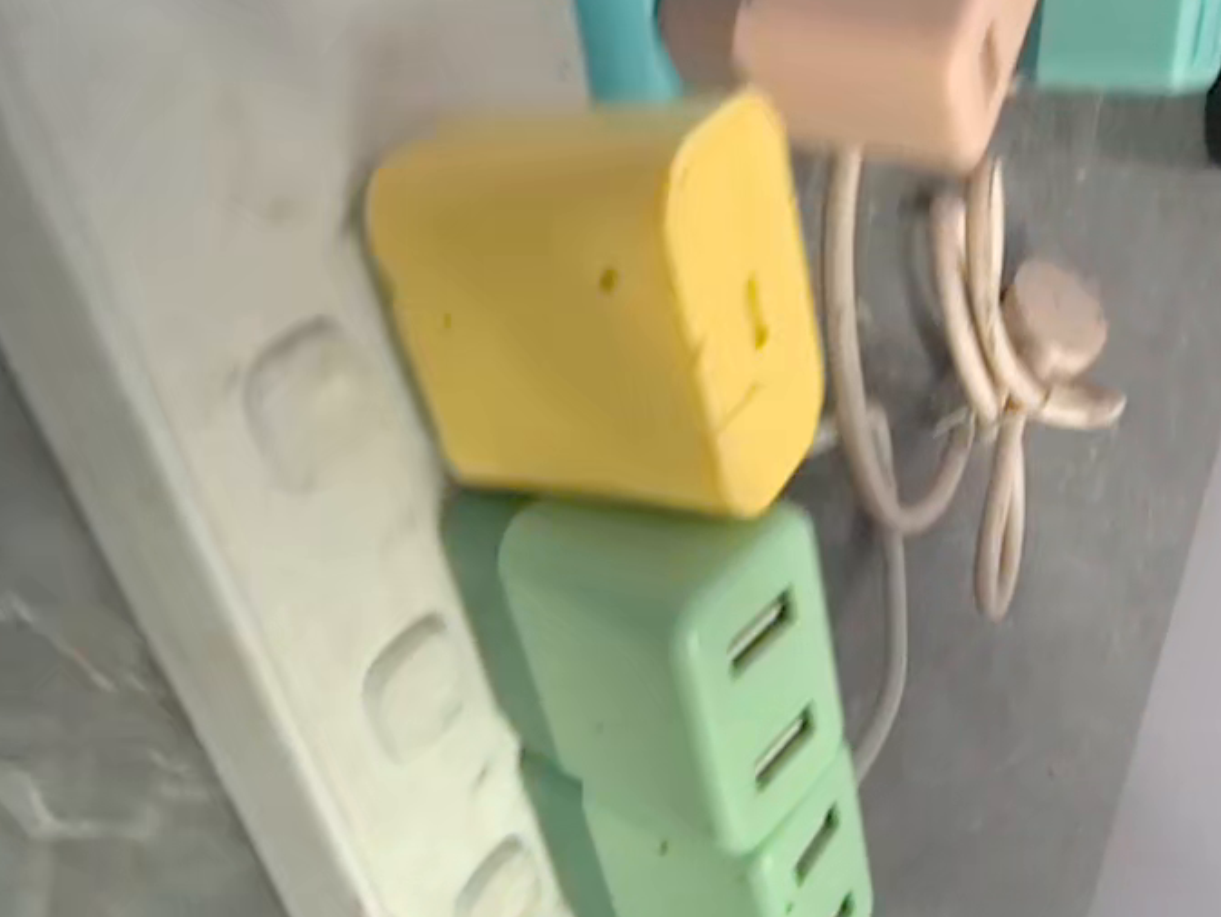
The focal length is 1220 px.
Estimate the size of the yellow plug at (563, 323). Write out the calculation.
True span ≈ 4.9 cm
Endpoints: (403, 340), (810, 297)
Apparent span = √((810 − 403)² + (340 − 297)²) = 409 px
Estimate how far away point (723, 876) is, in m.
0.168
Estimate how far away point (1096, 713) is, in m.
0.638
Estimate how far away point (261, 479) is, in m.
0.139
